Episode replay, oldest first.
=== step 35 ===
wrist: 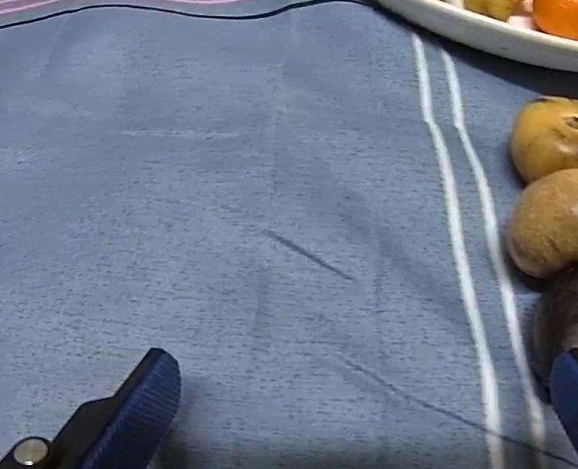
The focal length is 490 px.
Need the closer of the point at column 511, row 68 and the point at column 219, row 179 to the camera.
point at column 219, row 179
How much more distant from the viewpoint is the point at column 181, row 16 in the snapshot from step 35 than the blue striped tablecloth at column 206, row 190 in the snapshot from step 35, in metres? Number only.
0.073
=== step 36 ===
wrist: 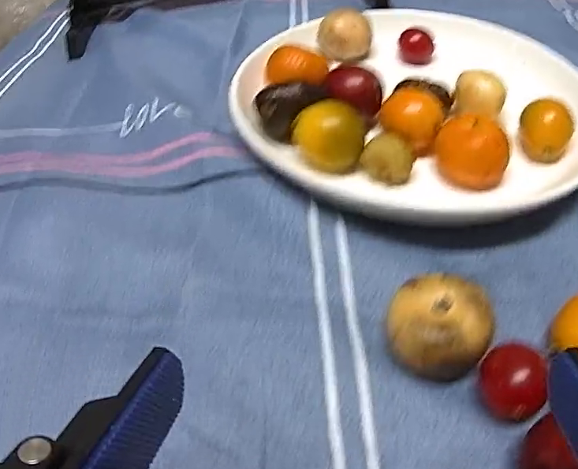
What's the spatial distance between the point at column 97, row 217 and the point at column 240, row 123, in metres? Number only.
0.102
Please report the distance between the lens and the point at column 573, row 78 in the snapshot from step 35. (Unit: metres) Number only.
0.215
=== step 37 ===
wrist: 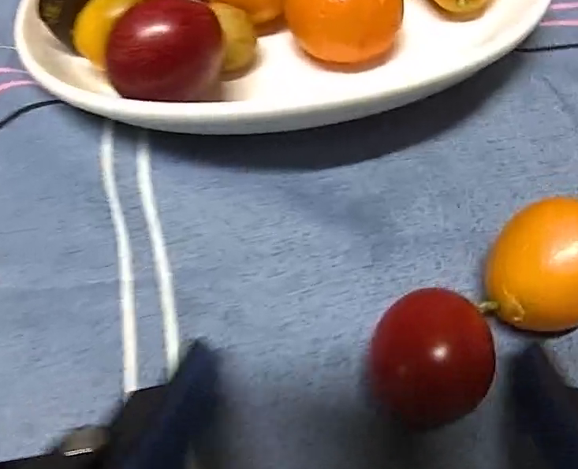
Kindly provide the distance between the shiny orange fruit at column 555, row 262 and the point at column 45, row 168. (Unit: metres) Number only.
0.172
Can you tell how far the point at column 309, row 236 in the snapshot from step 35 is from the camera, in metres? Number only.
0.161
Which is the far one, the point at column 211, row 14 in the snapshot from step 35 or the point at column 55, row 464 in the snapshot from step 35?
point at column 211, row 14 in the snapshot from step 35
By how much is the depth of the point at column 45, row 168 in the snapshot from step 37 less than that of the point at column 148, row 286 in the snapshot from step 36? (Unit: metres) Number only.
0.072
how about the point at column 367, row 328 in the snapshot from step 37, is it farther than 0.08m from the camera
yep
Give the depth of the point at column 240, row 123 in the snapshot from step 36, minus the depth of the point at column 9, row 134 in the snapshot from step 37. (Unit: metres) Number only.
0.098
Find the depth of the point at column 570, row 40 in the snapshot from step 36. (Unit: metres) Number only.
0.397
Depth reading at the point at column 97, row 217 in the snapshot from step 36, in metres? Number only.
0.275
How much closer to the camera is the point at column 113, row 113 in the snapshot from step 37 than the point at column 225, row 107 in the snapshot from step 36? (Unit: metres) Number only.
0.206
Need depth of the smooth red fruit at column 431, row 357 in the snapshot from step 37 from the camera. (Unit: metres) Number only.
0.097
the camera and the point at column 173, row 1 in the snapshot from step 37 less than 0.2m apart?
yep
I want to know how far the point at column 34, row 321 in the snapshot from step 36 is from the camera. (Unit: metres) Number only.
0.226
